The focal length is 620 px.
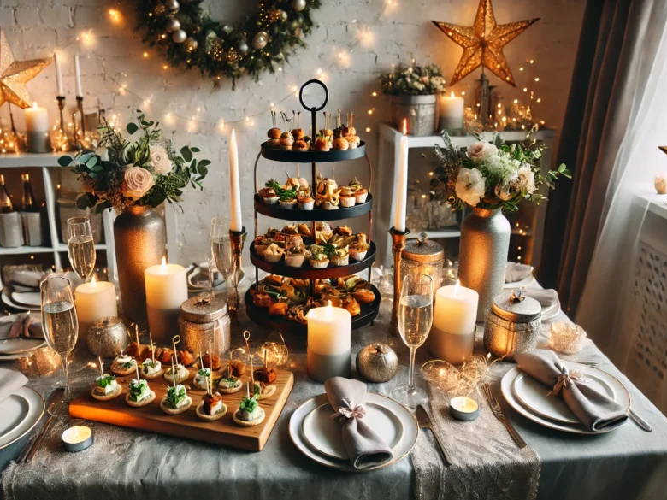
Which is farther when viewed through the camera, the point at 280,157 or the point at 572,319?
the point at 572,319

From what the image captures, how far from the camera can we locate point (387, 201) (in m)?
3.07

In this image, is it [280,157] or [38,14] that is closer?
[280,157]

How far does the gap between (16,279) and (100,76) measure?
1.30 metres

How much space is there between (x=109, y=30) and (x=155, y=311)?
1.70 meters

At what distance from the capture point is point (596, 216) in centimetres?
257

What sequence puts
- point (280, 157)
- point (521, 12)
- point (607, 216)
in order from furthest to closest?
1. point (521, 12)
2. point (607, 216)
3. point (280, 157)

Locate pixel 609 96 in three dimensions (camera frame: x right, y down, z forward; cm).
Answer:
(110, -61, 254)

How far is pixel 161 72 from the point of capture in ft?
9.16

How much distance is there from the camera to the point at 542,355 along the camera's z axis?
1417 millimetres

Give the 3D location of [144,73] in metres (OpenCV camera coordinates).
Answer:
(-0.85, -0.80, 2.78)

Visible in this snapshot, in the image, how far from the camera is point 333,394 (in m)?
1.28

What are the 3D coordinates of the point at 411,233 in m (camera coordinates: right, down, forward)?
(0.35, -0.07, 2.85)

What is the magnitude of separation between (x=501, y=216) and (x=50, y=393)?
1.16 m

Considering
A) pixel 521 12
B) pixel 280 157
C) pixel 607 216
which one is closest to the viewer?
pixel 280 157

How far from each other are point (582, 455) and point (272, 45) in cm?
214

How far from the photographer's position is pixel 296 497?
1133mm

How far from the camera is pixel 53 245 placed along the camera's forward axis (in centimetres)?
269

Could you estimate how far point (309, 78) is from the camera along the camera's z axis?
2902 millimetres

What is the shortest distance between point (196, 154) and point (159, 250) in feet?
4.33

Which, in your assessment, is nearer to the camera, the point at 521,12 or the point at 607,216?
the point at 607,216

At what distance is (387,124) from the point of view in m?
2.98

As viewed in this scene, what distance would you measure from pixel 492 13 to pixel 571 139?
673 millimetres
